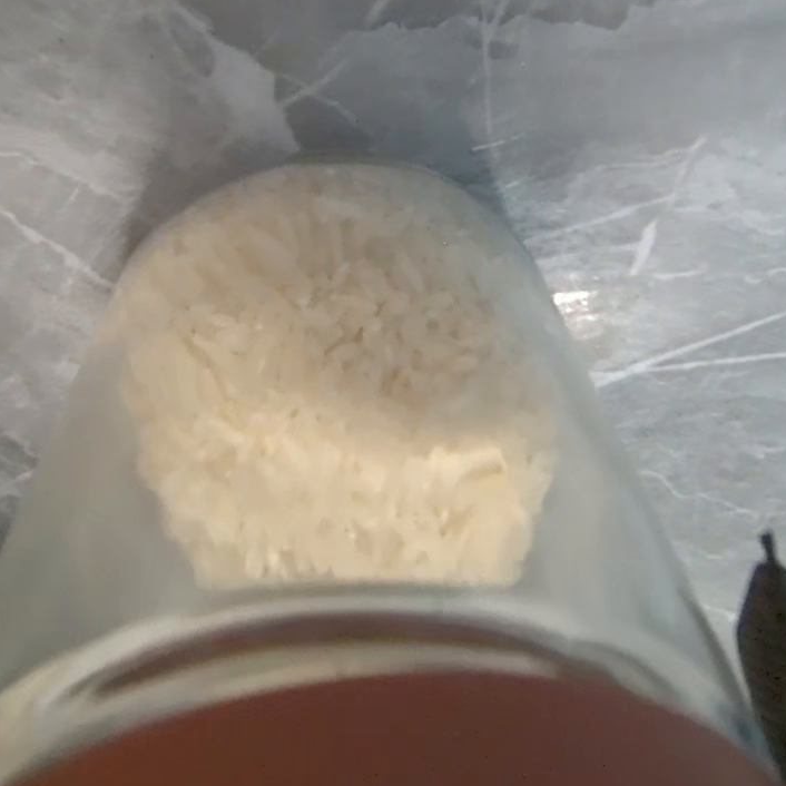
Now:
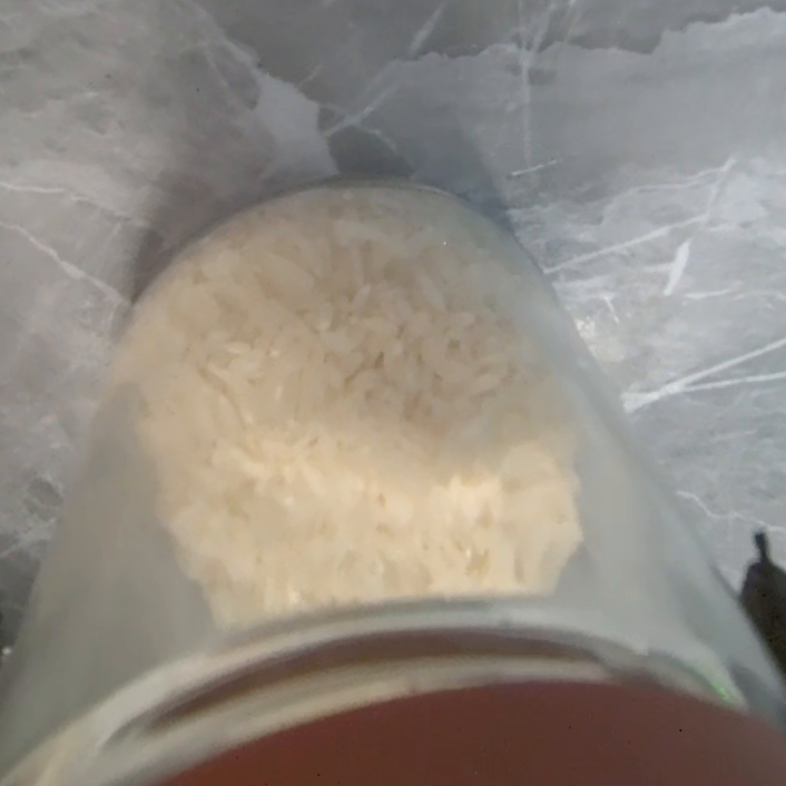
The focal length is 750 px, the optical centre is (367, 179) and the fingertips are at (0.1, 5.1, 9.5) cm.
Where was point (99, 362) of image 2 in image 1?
[60, 325]
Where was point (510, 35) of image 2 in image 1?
[470, 7]
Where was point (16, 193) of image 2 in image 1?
out of view
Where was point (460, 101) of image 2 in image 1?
[419, 74]
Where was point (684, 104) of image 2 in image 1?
[651, 81]
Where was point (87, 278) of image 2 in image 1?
[46, 242]
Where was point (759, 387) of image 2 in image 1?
[728, 370]
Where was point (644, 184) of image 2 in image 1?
[609, 162]
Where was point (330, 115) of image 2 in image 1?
[286, 85]
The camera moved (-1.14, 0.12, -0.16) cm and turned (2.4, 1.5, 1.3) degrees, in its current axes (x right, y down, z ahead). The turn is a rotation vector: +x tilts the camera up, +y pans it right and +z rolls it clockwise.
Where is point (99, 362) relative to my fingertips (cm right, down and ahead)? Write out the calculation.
Same point in image 1: (60, 325)
Lens distortion: small
Corrected for the turn = (60, 325) rotated by (-2.4, -1.5, -1.3) degrees = (38, 367)
Shift in x = 38 − 99 = -61 px
Pixels from centre = 38 − 367 = -329 px
Depth = (focal length × move right − pixels from centre × move ahead) / shift = (750 × (-1.14) − (-329) × (-0.16)) / (-61) = (-855 − 52.64) / (-61) = -907.64 / (-61) = 14.9 cm
Right of the camera ≈ -5.3 cm
Down from the camera ≈ 3.4 cm
From the fingertips = (right, down, depth) − fingertips = (-5.3, 3.4, 14.9) − (0.1, 5.1, 9.5) = (-5.4, -1.7, 5.4) cm
Between the fingers? no
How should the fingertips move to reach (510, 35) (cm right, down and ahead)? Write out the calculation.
Same point in image 1: (470, 7)
Lens distortion: small
Corrected for the turn = (470, 7) rotated by (-2.4, -1.5, -1.3) degrees = (446, 38)
Shift in x = 446 − 510 = -64 px
Pixels from centre = 446 − 367 = 79 px
Depth = (focal length × move right − pixels from centre × move ahead) / shift = (750 × (-1.14) − 79 × (-0.16)) / (-64) = (-855 − (-12.64)) / (-64) = -842.36 / (-64) = 13.2 cm
Right of the camera = (x − centre x) × depth / focal length = (510 − 367) × 13.2 / 750 = 2.5 cm
Down from the camera = (y − centre y) × depth / focal length = (35 − 179) × 13.2 / 750 = -2.5 cm
From the fingertips = (right, down, depth) − fingertips = (2.5, -2.5, 13.2) − (0.1, 5.1, 9.5) = (2.4, -7.6, 3.7) cm
Between the fingers? no
